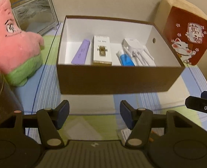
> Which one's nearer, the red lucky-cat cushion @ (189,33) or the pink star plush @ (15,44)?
the pink star plush
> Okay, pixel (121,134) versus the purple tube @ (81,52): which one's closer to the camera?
pixel (121,134)
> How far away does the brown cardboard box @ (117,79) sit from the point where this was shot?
33.2 cm
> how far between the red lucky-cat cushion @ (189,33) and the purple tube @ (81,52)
42.3 cm
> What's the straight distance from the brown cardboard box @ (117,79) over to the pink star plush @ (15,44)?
26.4 cm
